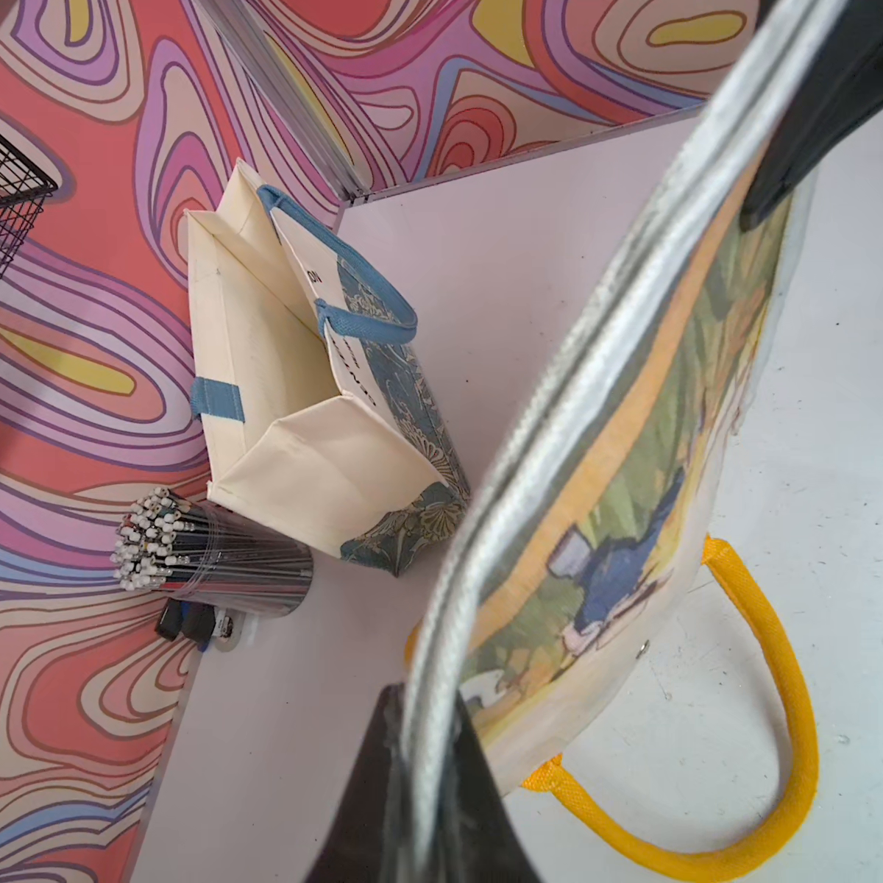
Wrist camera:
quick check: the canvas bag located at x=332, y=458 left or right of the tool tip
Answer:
The canvas bag located at x=332, y=458? left.
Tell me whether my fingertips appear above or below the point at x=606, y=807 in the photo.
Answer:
The fingertips appear above the point at x=606, y=807 in the photo.
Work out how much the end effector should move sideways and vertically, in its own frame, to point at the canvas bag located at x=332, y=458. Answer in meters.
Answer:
You'd move 0.060 meters to the left and 0.086 meters down.
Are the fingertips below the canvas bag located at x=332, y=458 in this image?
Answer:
Yes.
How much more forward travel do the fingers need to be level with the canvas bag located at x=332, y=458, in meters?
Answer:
0.247 meters ahead.
